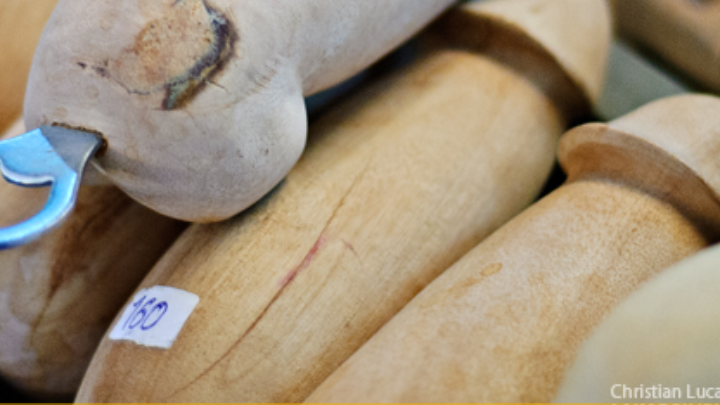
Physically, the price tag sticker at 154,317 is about 1.9cm in length.
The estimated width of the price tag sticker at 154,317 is 1.2cm.
